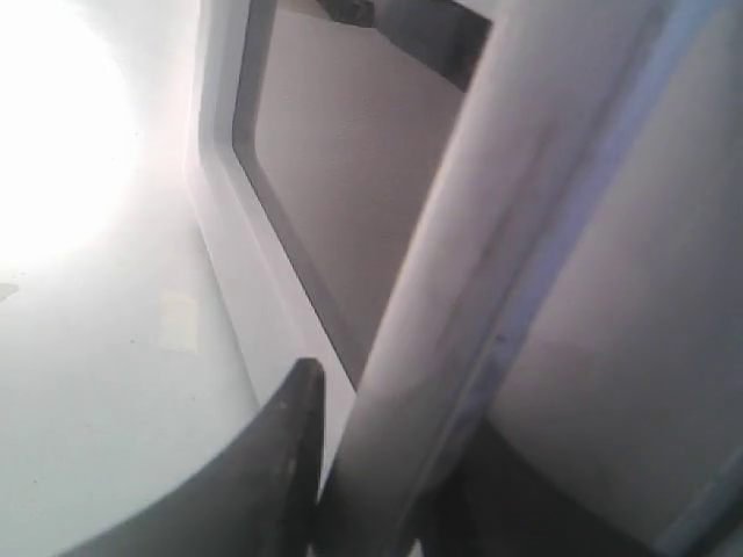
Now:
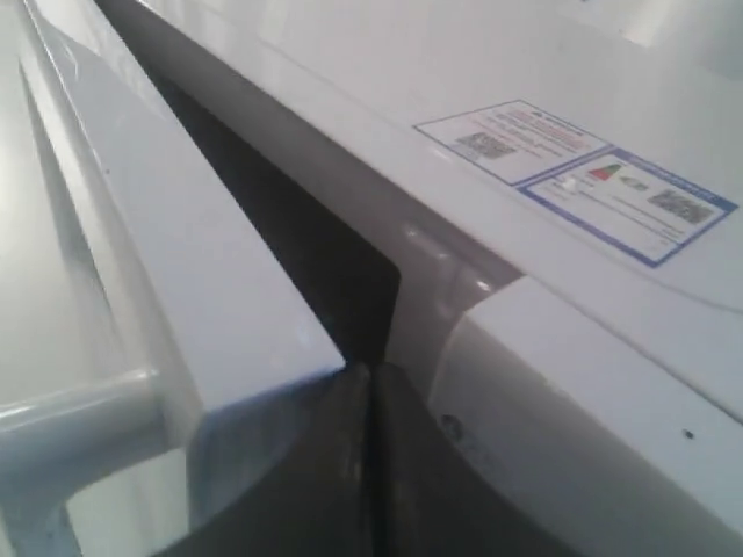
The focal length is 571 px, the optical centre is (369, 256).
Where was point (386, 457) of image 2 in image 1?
on the gripper
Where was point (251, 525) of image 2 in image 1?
on the gripper
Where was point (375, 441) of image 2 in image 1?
on the gripper
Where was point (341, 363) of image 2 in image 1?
moved
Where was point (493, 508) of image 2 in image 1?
on the gripper
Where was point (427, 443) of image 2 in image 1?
on the gripper
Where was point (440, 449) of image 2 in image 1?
on the gripper
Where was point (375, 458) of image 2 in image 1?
on the gripper
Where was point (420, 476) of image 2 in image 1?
on the gripper
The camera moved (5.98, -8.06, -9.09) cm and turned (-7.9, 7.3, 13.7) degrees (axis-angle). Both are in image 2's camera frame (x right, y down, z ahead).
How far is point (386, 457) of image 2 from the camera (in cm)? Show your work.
In image 1: it moves with the camera, so can't triangulate
Depth ≈ 8.5 cm
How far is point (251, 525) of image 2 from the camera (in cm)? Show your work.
In image 1: it moves with the camera, so can't triangulate
Depth ≈ 6.3 cm
